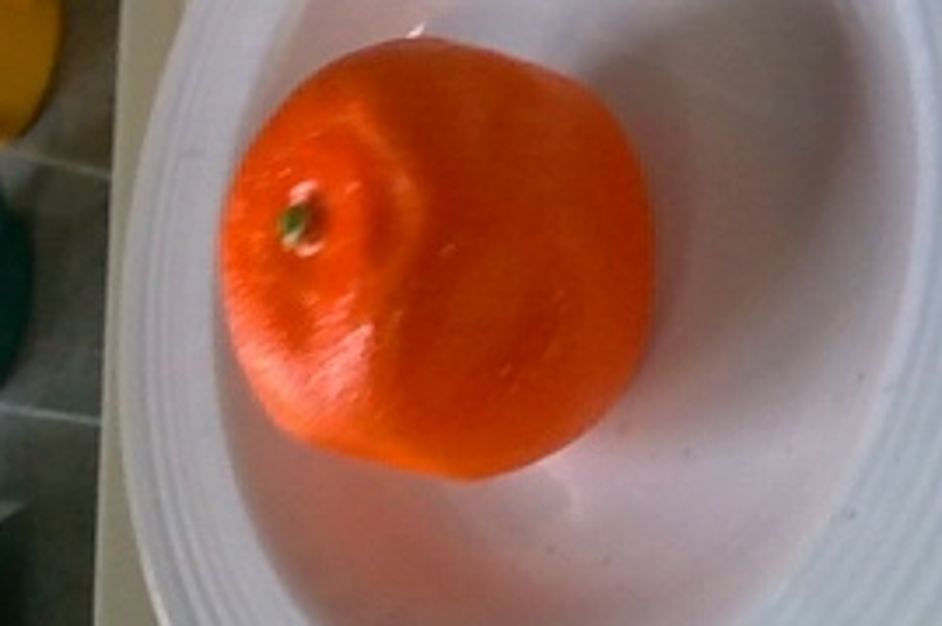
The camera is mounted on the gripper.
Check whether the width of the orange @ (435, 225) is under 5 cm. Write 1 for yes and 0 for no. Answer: 0
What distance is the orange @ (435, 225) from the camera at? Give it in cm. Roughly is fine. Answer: ~21 cm
